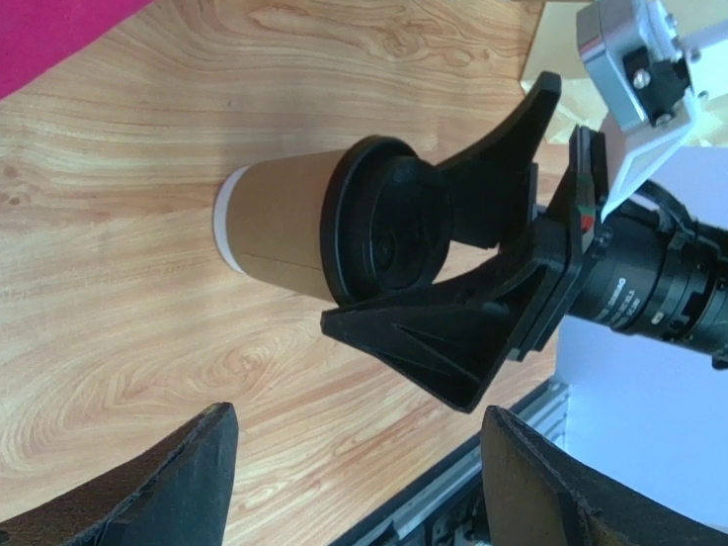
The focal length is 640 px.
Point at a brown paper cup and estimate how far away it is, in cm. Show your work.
Position in the image: (284, 236)
Edge pixels: (270, 284), (281, 158)
Span in pixels = √((281 - 270)² + (284 - 158)²) = 126 px
Real span ≈ 6.4 cm
Distance from the camera = focal length × real span / span in pixels = 640 × 6.4 / 126 = 32.5 cm
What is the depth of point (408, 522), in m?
0.586
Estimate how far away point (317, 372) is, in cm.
44.0
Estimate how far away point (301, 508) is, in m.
0.455
